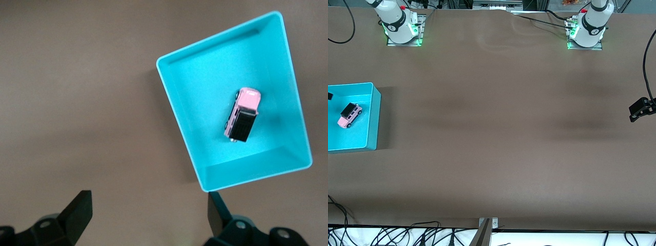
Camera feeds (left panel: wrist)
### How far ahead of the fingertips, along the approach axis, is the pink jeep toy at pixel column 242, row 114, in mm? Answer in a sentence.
Along the gripper's pointing direction, the pink jeep toy at pixel column 242, row 114 lies ahead of the fingertips by 289 millimeters.

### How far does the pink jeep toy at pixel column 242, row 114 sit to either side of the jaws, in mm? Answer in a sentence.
The lateral offset of the pink jeep toy at pixel column 242, row 114 from the gripper fingertips is 187 millimeters right.

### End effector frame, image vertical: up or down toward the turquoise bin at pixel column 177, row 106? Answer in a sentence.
Pointing the TCP at the turquoise bin at pixel column 177, row 106 means moving it in the image up.

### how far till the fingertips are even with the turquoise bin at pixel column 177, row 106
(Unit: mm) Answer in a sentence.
Moving straight along its axis, the tool tip reaches the level of the turquoise bin at pixel column 177, row 106 after 310 millimeters.

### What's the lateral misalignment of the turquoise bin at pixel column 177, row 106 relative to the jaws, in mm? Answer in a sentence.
The horizontal offset in the image from the tool tip to the turquoise bin at pixel column 177, row 106 is 41 millimeters right.

